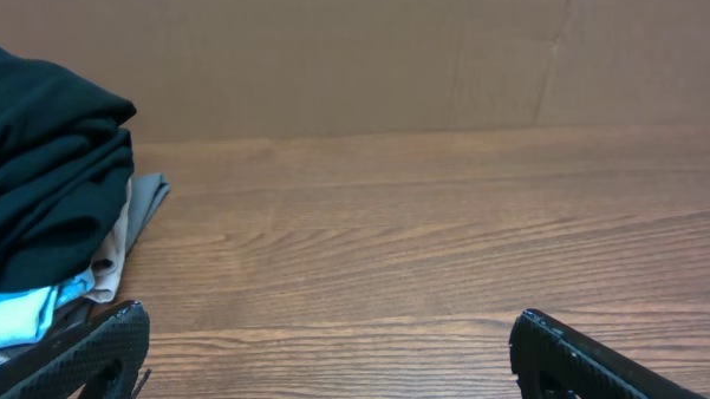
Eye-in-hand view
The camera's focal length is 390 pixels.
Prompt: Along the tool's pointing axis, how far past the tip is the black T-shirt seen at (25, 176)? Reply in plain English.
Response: The fingertips would draw level with the black T-shirt seen at (25, 176) after a forward move of 18.4 cm.

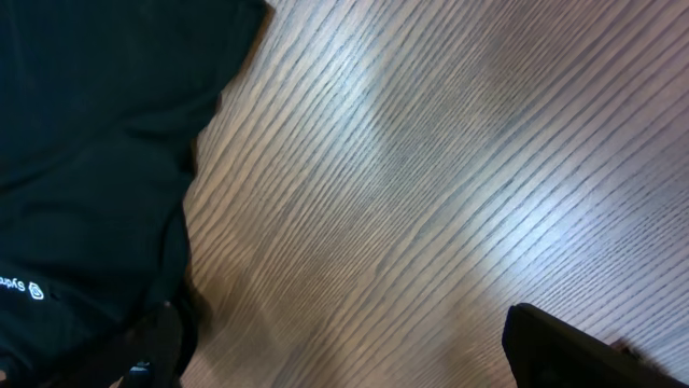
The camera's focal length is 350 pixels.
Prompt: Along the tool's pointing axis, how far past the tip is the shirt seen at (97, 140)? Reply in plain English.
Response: The fingertips would draw level with the shirt seen at (97, 140) after a forward move of 22.1 cm.

